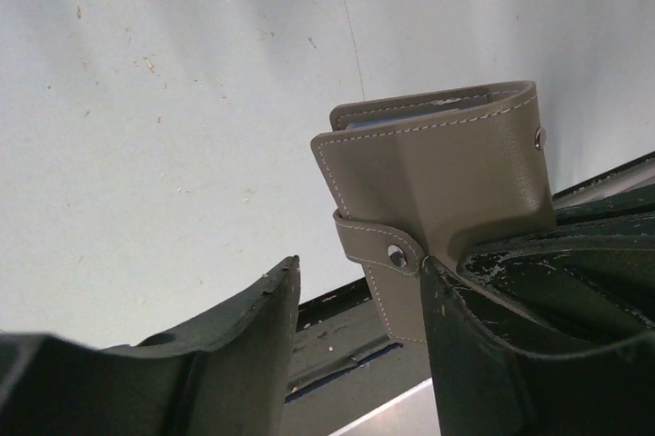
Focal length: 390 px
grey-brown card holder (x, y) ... (438, 173)
